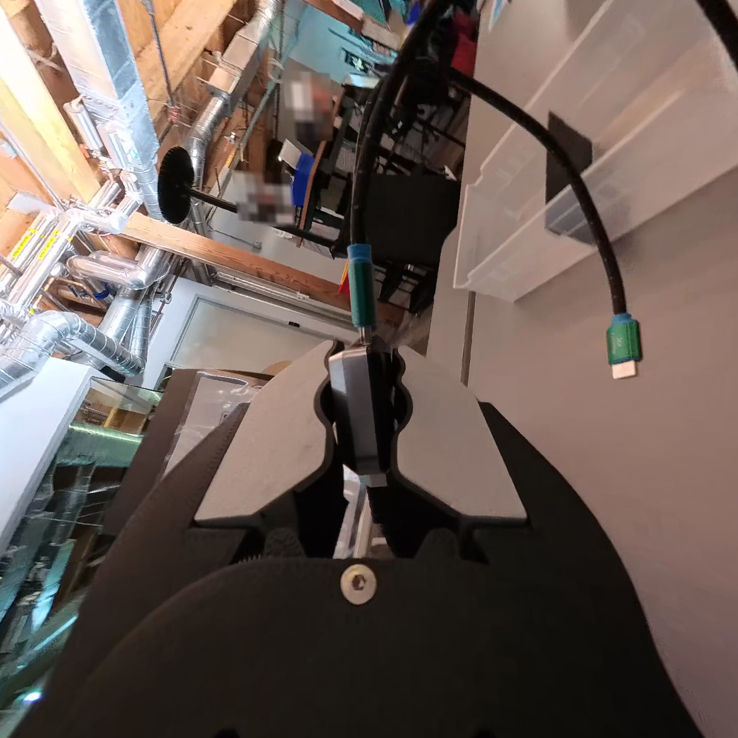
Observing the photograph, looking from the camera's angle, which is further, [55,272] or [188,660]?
[55,272]

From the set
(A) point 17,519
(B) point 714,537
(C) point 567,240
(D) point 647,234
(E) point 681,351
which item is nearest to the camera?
(B) point 714,537

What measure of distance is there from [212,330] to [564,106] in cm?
430.1

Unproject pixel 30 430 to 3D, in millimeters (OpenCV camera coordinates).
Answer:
(-2325, 424, 2127)

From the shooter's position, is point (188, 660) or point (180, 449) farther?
point (180, 449)

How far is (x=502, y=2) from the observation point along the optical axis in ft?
3.480

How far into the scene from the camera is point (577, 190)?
164 mm

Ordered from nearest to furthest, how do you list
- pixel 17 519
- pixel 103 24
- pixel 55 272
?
pixel 103 24
pixel 17 519
pixel 55 272

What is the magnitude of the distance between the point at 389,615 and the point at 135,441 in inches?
225.38

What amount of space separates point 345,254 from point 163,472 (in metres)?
0.777

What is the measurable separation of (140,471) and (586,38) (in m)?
0.842

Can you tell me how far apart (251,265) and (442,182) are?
2.303 m

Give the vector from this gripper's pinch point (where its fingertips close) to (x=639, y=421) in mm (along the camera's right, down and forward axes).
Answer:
(235, 55, 125)

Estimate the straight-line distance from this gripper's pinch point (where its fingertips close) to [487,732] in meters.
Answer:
0.120

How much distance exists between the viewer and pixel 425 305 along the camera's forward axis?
2748mm

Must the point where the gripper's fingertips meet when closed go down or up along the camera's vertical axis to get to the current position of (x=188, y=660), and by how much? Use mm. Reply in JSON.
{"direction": "down", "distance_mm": 49}

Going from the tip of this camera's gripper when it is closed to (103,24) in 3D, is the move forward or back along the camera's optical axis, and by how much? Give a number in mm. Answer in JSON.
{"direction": "forward", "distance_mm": 1693}

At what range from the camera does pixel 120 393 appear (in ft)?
9.379

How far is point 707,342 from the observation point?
240 millimetres

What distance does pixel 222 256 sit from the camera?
290.7 cm

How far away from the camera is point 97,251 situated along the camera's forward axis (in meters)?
2.932

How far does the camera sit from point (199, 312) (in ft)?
13.276

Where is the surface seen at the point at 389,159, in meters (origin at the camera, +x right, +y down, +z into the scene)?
(0.196, -1.962, 2.903)

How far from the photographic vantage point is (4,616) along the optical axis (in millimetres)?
2742

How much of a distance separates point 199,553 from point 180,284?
15.608ft

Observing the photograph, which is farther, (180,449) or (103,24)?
(103,24)

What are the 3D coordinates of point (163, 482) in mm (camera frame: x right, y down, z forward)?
(-47, 26, 71)
